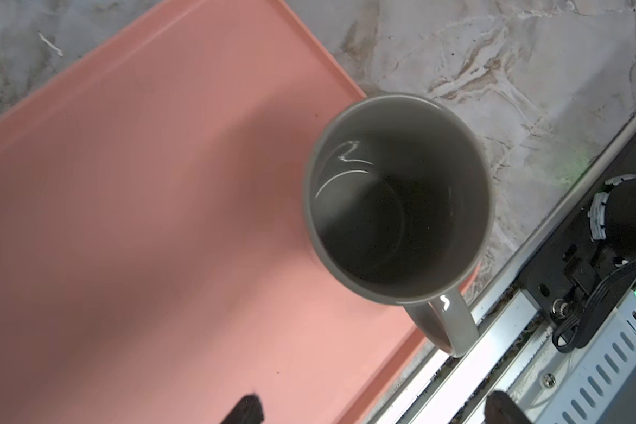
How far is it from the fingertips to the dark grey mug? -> ~0.178 metres.
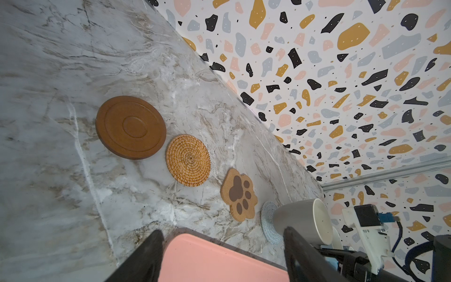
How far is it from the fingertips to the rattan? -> ~0.257 metres.
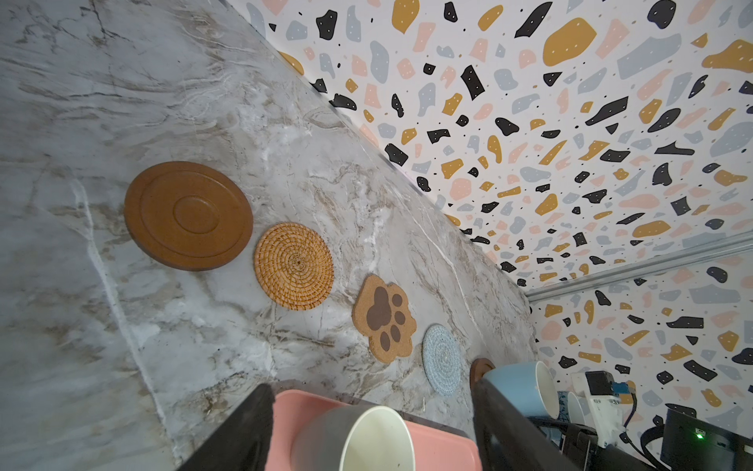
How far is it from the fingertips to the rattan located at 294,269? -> ~0.253 metres.
